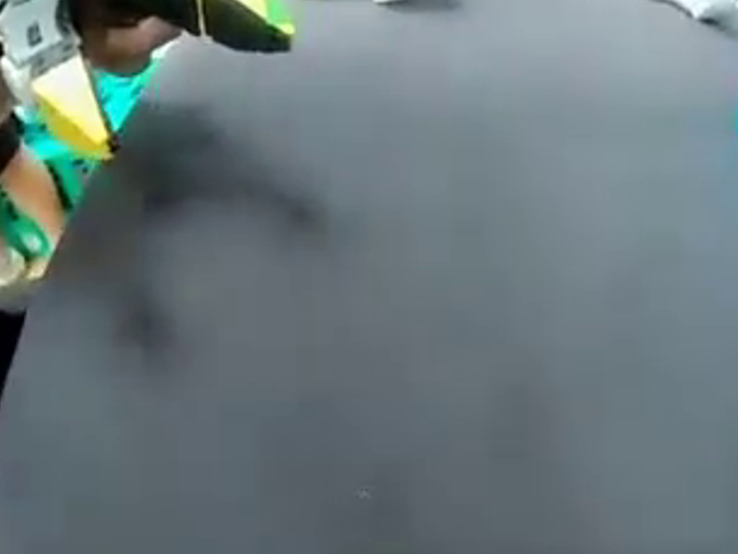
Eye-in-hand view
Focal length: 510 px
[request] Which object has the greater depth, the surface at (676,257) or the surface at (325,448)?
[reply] It would be the surface at (676,257).
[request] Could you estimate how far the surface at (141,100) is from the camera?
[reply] Its depth is about 291 millimetres.
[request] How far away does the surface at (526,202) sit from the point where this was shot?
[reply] I'd estimate 199 millimetres.
